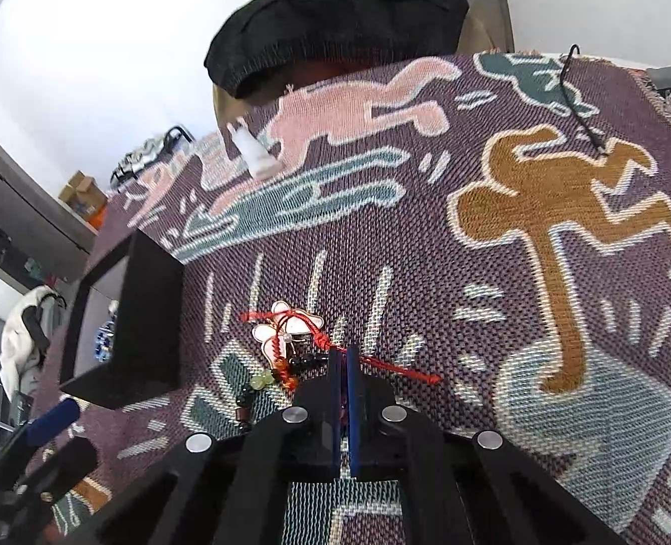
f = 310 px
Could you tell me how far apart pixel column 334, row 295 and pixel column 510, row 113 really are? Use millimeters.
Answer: 209
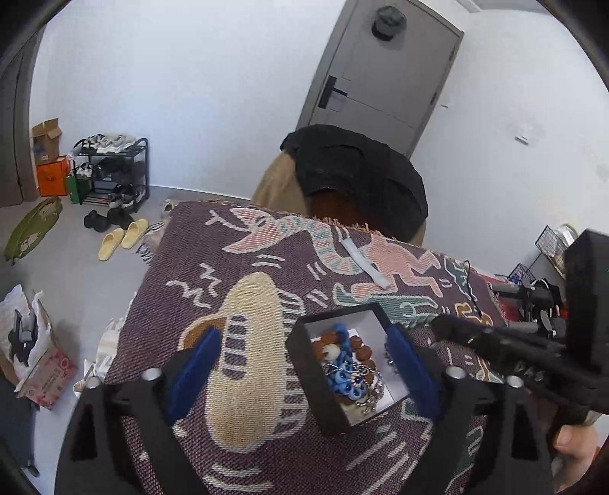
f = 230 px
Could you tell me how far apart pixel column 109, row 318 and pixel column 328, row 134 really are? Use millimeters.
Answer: 1212
